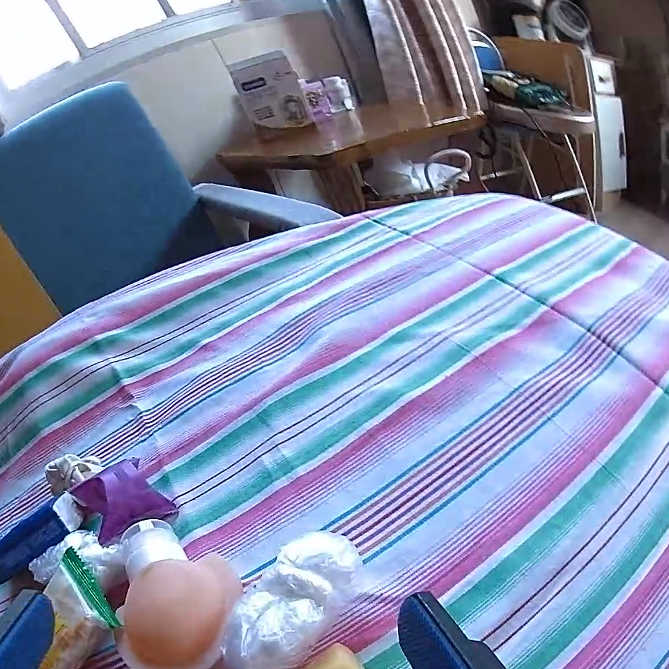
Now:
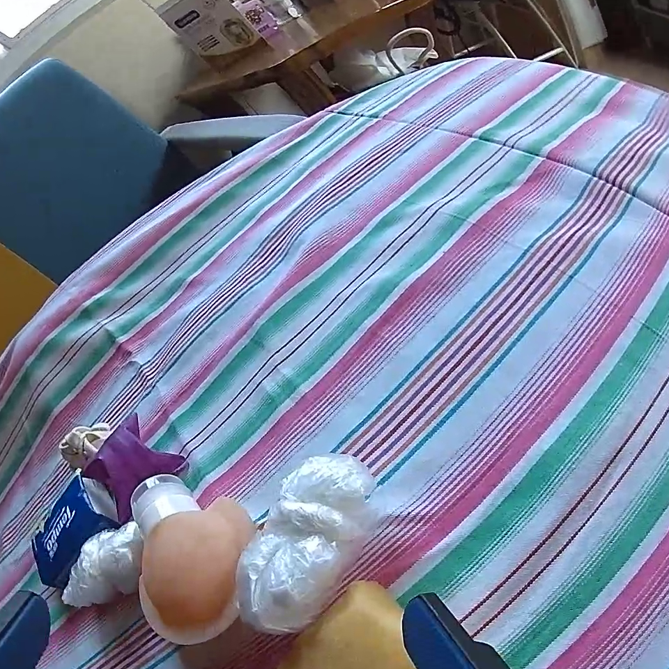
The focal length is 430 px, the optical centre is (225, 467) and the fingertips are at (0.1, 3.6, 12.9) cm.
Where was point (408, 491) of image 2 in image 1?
[382, 576]
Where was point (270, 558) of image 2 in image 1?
[263, 612]
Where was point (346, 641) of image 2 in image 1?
out of view
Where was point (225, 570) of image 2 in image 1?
[212, 618]
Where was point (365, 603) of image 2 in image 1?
[346, 661]
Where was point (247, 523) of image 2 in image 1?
[234, 579]
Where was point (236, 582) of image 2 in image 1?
[223, 630]
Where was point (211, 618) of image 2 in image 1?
[191, 660]
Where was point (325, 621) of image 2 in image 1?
out of view
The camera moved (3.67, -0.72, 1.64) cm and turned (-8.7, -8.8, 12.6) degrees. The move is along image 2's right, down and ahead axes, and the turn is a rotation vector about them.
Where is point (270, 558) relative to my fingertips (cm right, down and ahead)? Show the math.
In image 1: (263, 612)
Lens distortion: small
With the camera's turn undone = (263, 612) rotated by (8.7, 8.8, -12.6) degrees = (352, 527)
Shift in x = 352 − 270 = 82 px
Pixels from centre = 352 − 225 = 127 px
Depth = (focal length × move right − pixels from centre × move ahead) / shift = (430 × 3.67 − 127 × 1.64) / 82 = (1578.1 − 208.28) / 82 = 1369.82 / 82 = 16.7 cm
Right of the camera = (x − centre x) × depth / focal length = (270 − 225) × 16.7 / 430 = 1.7 cm
Down from the camera = (y − centre y) × depth / focal length = (558 − 467) × 16.7 / 430 = 3.5 cm
Offset = (right, down, depth) − fingertips = (1.7, 3.5, 16.7) − (0.1, 3.6, 12.9) = (1.6, -0.1, 3.8) cm
Between the fingers? no
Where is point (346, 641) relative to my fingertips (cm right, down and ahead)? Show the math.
In image 1: out of view, so can't triangulate
Depth by eye ≈ 13.5 cm
Right of the camera ≈ 4.2 cm
Down from the camera ≈ 6.0 cm
Offset = (right, down, depth) − fingertips = (4.2, 6.0, 13.5) − (0.1, 3.6, 12.9) = (4.1, 2.4, 0.6) cm
Between the fingers? no
